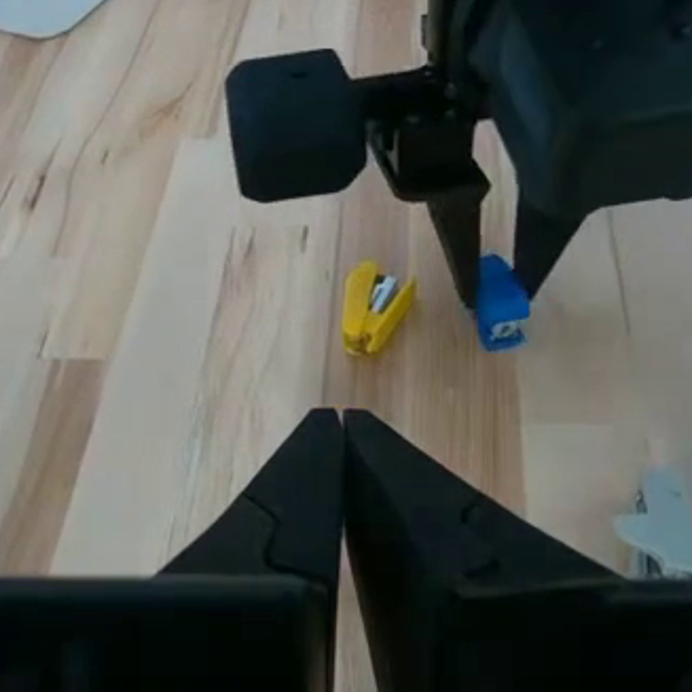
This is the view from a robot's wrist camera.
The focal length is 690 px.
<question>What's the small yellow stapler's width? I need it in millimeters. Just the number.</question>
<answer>25</answer>
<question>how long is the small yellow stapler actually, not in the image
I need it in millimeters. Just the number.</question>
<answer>37</answer>
